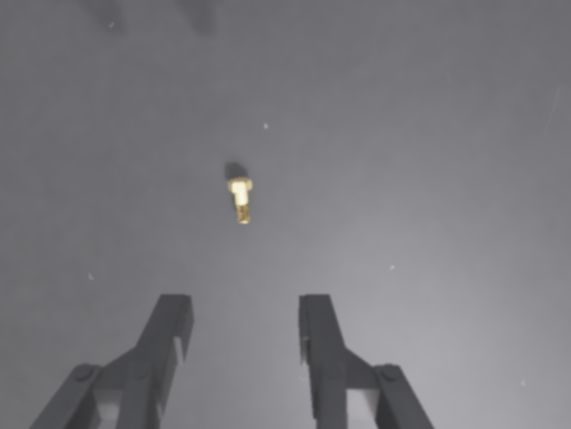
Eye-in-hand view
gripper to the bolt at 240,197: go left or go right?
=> left
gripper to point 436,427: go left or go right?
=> right
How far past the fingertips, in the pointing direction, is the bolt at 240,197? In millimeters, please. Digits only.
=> 109
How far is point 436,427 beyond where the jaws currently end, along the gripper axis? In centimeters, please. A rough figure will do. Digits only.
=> 8
